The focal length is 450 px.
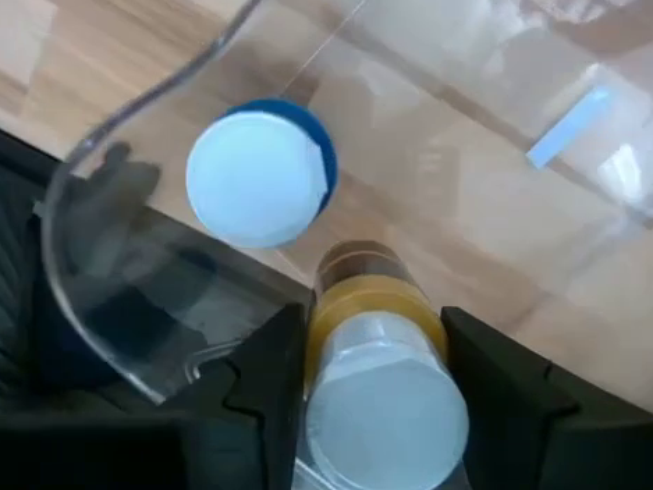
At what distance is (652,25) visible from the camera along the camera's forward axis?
0.564 ft

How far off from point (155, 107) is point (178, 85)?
0.013 meters

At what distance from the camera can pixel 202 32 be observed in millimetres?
172

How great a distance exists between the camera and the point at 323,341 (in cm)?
8.8

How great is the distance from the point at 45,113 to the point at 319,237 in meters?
0.121

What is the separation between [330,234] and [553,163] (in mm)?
98

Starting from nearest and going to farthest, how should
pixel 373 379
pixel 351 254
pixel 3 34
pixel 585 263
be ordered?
pixel 373 379, pixel 351 254, pixel 3 34, pixel 585 263

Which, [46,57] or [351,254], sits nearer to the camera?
[351,254]

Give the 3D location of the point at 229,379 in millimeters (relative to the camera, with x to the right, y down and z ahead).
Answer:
(-15, 20, 69)

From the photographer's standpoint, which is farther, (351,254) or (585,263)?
(585,263)

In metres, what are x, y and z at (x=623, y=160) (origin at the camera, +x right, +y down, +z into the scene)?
(0.124, -0.035, 0.187)

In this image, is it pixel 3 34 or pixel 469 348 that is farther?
pixel 3 34

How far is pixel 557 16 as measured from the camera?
0.560 ft

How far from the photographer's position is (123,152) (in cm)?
18.3

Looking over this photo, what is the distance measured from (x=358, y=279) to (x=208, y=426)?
6.1 cm

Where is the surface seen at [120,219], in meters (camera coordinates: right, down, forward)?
(-0.085, -0.011, 0.187)

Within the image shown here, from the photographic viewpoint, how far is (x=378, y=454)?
0.073 meters

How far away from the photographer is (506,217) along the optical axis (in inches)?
7.66

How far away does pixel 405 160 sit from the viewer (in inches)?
7.35

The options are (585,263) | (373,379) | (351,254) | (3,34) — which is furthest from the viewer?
(585,263)

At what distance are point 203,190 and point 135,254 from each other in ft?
0.397

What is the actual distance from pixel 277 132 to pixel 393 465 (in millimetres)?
61

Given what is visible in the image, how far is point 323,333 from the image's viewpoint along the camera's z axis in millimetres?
90
